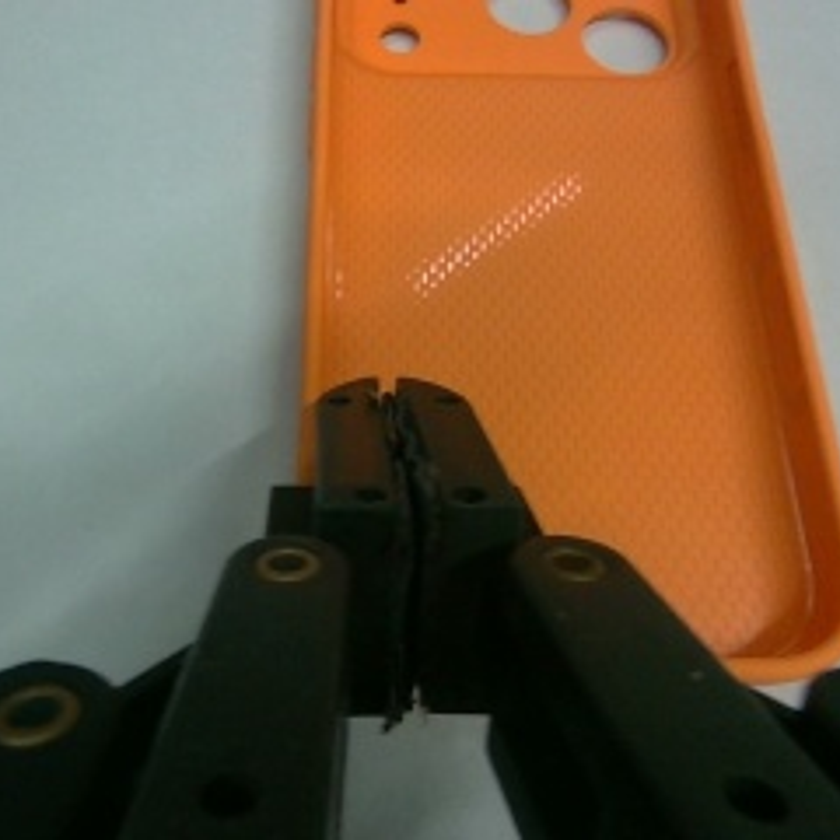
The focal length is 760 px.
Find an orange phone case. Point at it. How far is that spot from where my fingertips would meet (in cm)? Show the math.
Where the fingertips would meet: at (379, 471), depth ~ 11.4 cm
Orange phone case: at (572, 316), depth ~ 12.4 cm
Ahead = object depth - fingertip depth = 12.4 - 11.4 = 1.0 cm
Right of the fingertips ~ 3.2 cm
Down from the fingertips ~ -2.5 cm
Straight-line distance = sqrt(ahead**2 + right**2 + down**2) = sqrt(1.0**2 + 3.2**2 + (-2.5)**2) = 4.2 cm
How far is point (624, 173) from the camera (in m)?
0.14
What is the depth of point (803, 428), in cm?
11.3
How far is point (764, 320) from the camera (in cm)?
12.3
